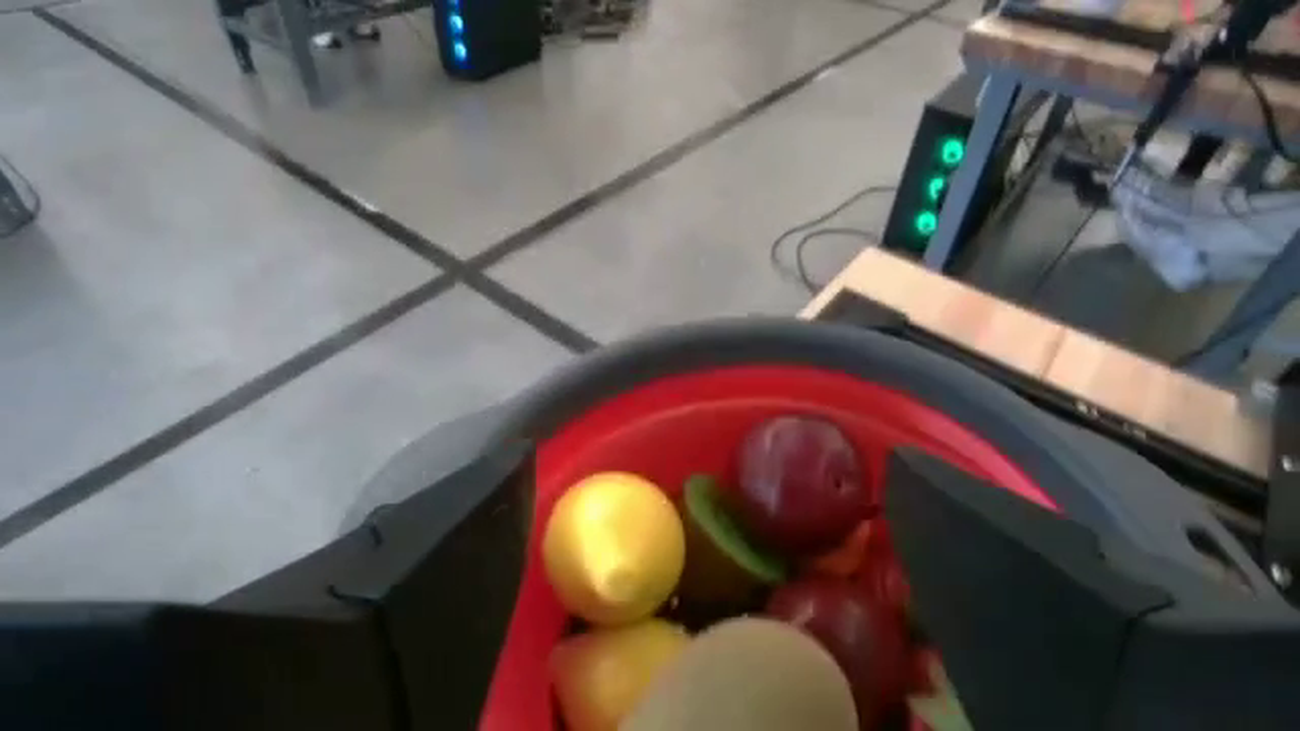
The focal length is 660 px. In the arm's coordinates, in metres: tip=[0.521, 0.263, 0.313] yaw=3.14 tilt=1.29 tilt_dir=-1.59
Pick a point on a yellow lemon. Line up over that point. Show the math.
Yellow lemon: at (616, 539)
Spot straight below the gripper: (685, 676)
Offset right in the picture ≈ -0.017 m
Offset up in the picture ≈ 0.044 m
Picture right, in the arm's axes = (cos(yaw), sin(yaw)) = (cos(3.14), sin(3.14)) = (-1.000, 0.002)
Picture up, in the arm's axes = (-sin(yaw), cos(yaw)) = (-0.002, -1.000)
Move = offset right * picture right + offset up * picture up = -0.017 * (-1.000, 0.002) + 0.044 * (-0.002, -1.000) = (0.017, -0.044) m
Goal = tip + move = (0.521, 0.263) + (0.017, -0.044) = (0.538, 0.219) m
Distance to move = sqrt(0.017^2 + (-0.044)^2) = 0.047 m
Lined up to begin with (within 0.02 m)? 0.047 >= 0.02, so no
